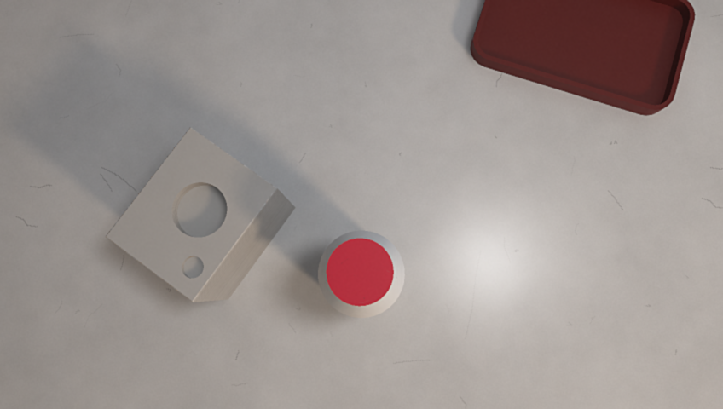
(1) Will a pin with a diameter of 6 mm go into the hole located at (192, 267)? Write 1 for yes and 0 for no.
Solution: 1
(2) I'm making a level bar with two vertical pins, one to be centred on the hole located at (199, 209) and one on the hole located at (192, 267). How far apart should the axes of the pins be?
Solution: 30 mm
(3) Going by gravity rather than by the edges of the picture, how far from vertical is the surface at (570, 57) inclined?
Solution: 90 degrees
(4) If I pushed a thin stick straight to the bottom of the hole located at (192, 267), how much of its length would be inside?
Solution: 3 mm
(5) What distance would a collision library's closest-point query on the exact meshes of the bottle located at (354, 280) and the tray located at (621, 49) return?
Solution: 140 mm
